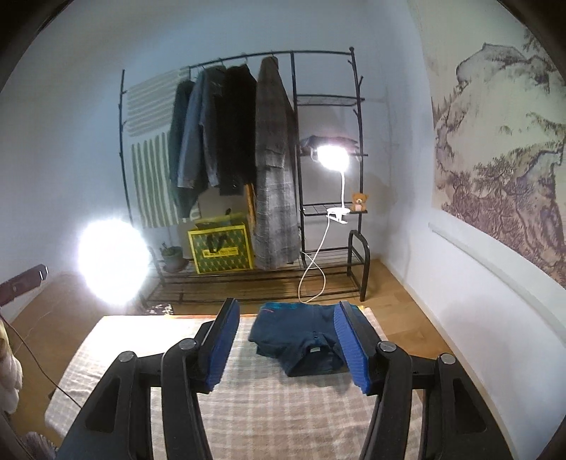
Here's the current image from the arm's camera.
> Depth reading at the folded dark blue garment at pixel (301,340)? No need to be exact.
That's 56 cm.
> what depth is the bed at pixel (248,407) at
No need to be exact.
The bed at pixel (248,407) sits about 43 cm away.
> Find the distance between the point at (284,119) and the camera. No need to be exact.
The depth is 82 cm.
